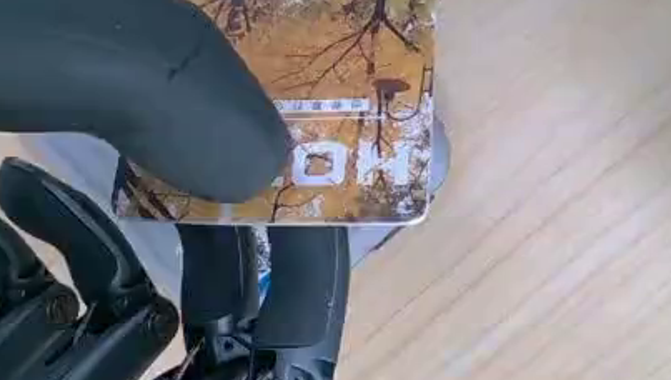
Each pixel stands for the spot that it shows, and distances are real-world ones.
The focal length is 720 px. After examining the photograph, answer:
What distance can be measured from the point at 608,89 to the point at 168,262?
137 mm

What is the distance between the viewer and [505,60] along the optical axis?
22.2cm

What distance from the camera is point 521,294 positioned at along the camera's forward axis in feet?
0.727

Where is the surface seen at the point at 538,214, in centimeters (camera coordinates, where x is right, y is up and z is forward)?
(6.0, -0.8, 22.2)

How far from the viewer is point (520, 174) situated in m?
0.222

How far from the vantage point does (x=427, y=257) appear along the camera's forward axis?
0.720 ft

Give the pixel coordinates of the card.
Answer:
(315, 55)

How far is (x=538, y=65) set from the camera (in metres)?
0.221

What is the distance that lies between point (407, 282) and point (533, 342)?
0.142ft

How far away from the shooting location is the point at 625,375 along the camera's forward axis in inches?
8.76

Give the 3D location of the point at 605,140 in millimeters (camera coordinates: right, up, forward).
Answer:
(78, 14, 222)

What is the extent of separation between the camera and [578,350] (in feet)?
0.729

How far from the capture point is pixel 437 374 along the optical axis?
0.219 m
